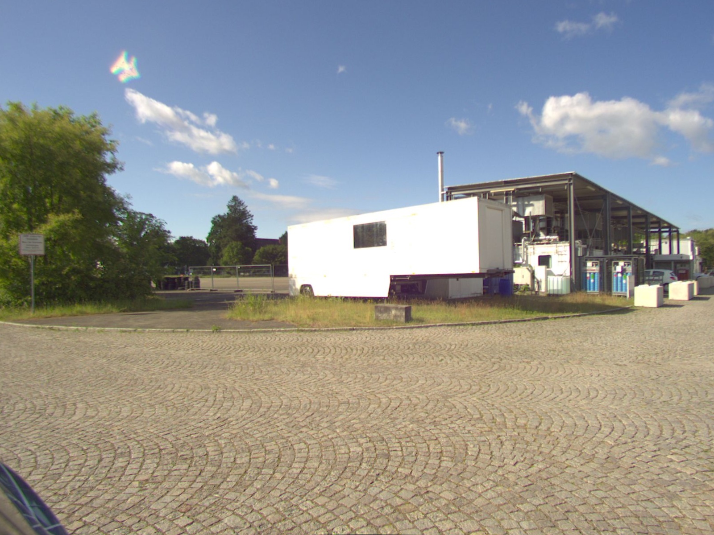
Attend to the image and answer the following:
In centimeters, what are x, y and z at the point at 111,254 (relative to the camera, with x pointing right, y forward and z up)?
(-1089, 2014, 54)

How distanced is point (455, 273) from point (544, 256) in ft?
45.7

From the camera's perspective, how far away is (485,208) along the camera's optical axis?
1468 cm

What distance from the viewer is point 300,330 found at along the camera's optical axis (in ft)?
39.4

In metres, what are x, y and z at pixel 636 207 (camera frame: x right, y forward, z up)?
(24.68, 38.55, 5.09)

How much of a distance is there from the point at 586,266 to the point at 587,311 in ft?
36.3

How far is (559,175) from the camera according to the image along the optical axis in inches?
1005

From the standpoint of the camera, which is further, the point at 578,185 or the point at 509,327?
the point at 578,185

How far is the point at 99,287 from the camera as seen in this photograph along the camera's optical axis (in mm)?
19345

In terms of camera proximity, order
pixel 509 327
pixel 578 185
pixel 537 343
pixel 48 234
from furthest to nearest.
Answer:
pixel 578 185, pixel 48 234, pixel 509 327, pixel 537 343

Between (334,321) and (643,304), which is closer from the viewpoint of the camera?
(334,321)

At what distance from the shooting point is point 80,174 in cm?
1841

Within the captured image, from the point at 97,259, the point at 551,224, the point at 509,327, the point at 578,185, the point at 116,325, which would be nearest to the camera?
the point at 509,327

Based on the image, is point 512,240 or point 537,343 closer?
point 537,343

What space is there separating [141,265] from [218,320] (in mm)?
9144

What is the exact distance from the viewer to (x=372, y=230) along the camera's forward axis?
65.9 ft

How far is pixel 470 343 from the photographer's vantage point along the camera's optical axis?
32.0 feet

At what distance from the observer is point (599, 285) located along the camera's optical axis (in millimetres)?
24512

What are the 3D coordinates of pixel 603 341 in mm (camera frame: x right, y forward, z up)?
(5570, 9884, -1623)

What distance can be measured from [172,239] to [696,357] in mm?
20617

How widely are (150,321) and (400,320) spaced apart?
8.08 metres

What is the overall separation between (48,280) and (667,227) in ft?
204

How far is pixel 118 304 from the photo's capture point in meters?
18.5
